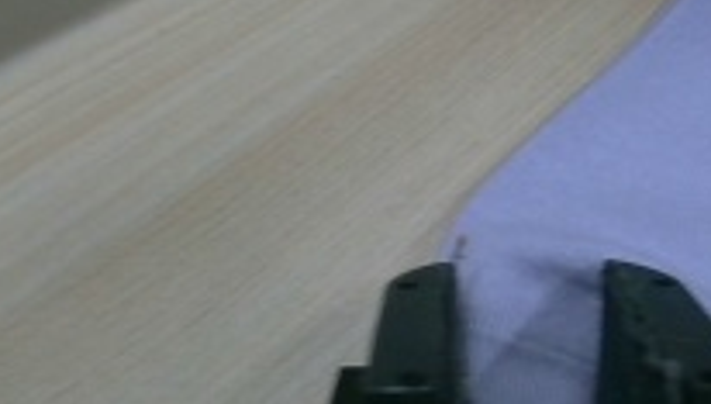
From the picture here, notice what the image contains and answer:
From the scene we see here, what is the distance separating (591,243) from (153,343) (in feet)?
0.222

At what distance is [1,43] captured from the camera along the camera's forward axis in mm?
151

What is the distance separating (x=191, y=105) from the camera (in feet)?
0.468

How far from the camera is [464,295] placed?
3.94 inches

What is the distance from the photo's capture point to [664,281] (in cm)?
8.8

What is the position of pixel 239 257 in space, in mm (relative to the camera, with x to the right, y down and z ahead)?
(-18, 9, 125)

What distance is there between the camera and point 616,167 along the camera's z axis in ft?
0.398

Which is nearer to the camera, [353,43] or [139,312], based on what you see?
[139,312]

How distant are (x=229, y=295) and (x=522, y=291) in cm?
4.7

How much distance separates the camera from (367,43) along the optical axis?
151 mm

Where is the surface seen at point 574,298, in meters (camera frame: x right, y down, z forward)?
(0.031, 0.013, 0.101)

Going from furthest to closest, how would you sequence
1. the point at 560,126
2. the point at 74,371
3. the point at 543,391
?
1. the point at 560,126
2. the point at 74,371
3. the point at 543,391

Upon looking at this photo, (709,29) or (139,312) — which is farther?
(709,29)

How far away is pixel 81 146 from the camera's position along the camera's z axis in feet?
0.452

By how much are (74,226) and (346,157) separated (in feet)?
0.150

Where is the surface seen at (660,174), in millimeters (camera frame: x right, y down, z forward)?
(51, -5, 120)

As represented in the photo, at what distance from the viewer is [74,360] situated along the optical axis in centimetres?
11.6

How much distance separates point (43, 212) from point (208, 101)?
0.110 ft

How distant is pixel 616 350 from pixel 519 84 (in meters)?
0.074

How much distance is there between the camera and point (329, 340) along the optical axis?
117mm

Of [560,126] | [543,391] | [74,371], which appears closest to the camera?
[543,391]

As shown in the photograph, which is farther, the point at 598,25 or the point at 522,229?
the point at 598,25
